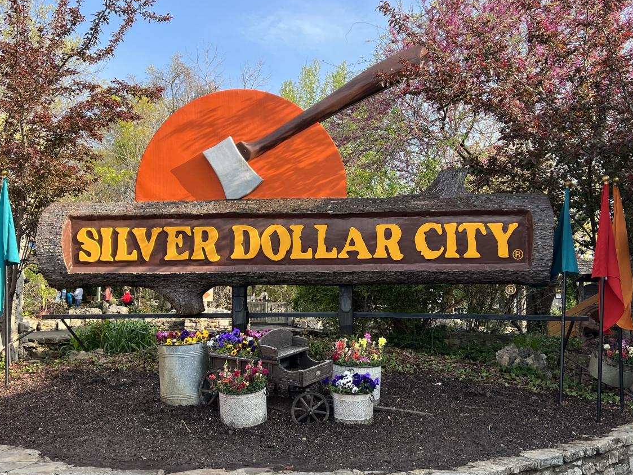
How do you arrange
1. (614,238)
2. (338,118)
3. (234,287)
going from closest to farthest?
(614,238), (234,287), (338,118)

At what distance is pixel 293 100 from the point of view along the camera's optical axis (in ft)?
52.9

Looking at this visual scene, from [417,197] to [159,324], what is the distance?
707cm

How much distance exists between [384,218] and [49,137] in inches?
206

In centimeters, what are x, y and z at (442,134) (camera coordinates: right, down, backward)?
(251, -205, -1011)

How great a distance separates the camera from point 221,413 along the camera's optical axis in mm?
4685

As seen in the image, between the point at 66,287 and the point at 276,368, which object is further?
the point at 66,287

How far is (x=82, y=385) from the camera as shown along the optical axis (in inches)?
240

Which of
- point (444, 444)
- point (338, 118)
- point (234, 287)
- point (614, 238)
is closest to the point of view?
point (444, 444)

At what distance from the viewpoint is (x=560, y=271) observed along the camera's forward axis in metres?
5.46

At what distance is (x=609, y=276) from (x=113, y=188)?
18.0m

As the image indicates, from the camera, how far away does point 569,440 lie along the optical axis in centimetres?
442

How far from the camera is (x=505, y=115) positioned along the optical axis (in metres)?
5.92

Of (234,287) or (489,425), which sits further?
(234,287)

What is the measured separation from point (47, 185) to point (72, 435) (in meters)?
3.92

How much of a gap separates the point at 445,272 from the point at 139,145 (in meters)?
17.0

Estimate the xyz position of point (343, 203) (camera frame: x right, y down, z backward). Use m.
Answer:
(0.30, -0.38, -5.67)

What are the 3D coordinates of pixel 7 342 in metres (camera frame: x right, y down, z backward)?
(-3.79, 1.28, -6.29)

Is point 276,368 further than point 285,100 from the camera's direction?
No

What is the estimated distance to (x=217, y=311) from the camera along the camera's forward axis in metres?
13.7

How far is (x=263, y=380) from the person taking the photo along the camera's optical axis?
465 centimetres

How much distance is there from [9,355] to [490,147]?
927 cm

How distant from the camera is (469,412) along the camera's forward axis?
16.5 ft
